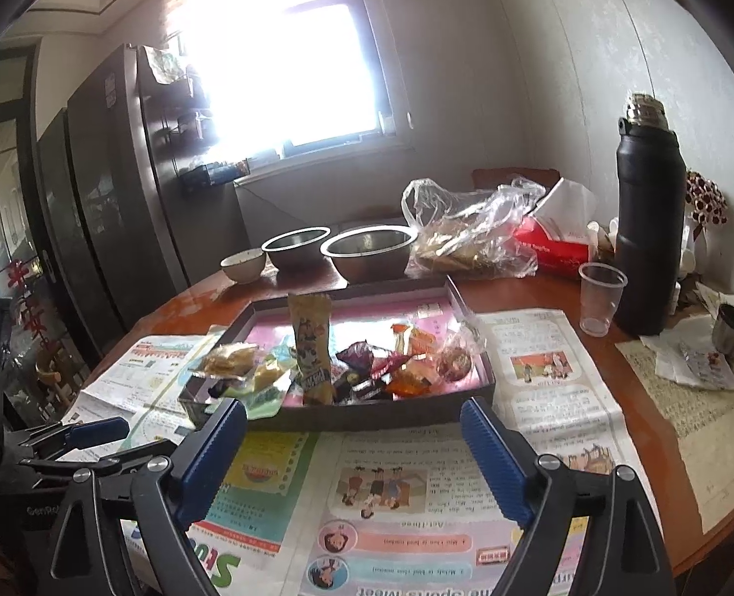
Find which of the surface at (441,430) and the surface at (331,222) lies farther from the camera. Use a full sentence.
Of the pair the surface at (441,430) and the surface at (331,222), the one farther out is the surface at (331,222).

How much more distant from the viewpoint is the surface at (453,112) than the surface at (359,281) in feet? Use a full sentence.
Along the optical axis, the surface at (453,112) lies beyond the surface at (359,281) by 2.2 ft.

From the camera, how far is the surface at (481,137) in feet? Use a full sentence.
The camera sees the surface at (481,137) at a depth of 4.0 ft.

